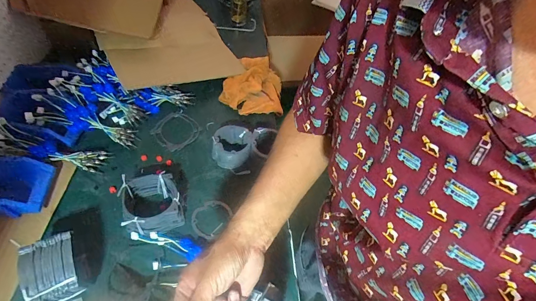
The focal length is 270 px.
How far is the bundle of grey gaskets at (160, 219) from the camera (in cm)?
63.2
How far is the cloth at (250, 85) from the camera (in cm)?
94.7
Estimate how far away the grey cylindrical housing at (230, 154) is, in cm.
75.5
